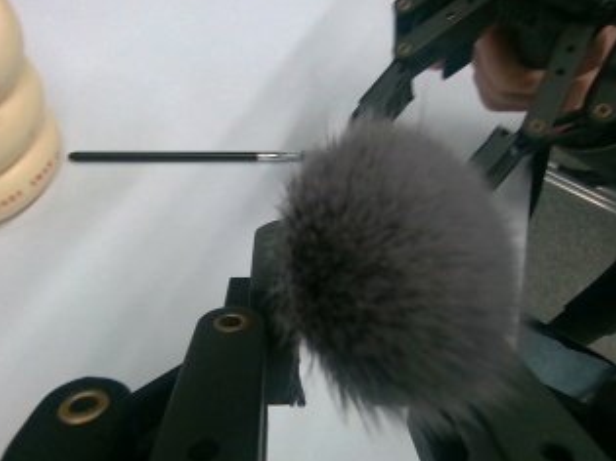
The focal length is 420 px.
The camera is separated from pixel (92, 84) by 27.5 cm.
Pixel (306, 307) and pixel (178, 47) are 29.9 cm apart.
In this image, the depth of pixel (178, 47) is roughly 31.2 cm.
Along the camera's viewing axis, pixel (249, 247) is 24.0 cm out.
The distance separating pixel (249, 247) and pixel (49, 299) is roughly 10.5 cm.
In this photo, of pixel (44, 352) and pixel (306, 307), the one closer to the camera is pixel (306, 307).
